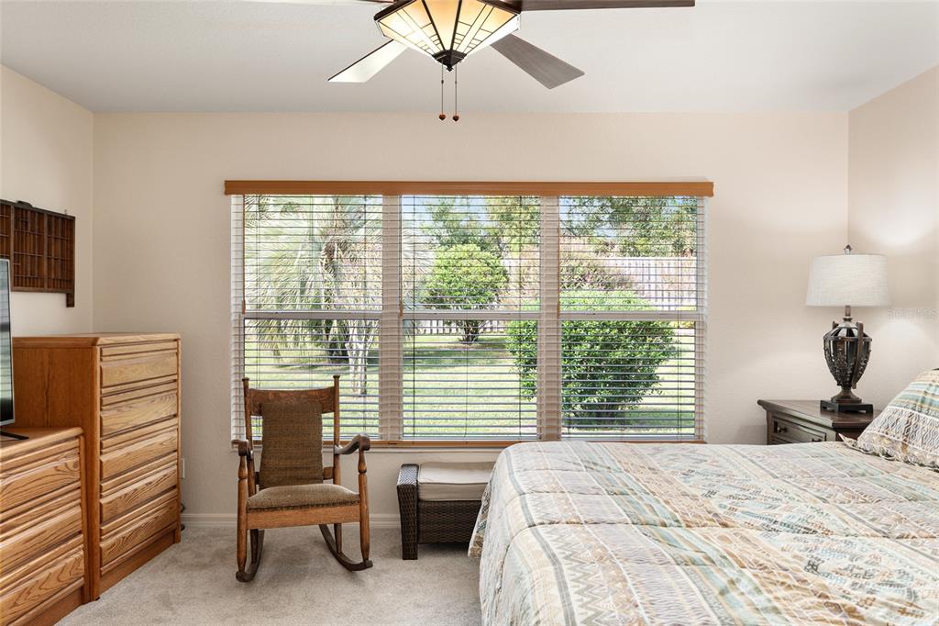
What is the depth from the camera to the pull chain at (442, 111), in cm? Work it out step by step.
Edges: (442, 66), (442, 121)
True size across the line of sight ≈ 15.5 cm
Apparent size = 121 - 66 = 55 px
Focal length ≈ 730 px
Depth = focal length × true size / apparent size = 730 × 15.5 / 55 = 205.7 cm
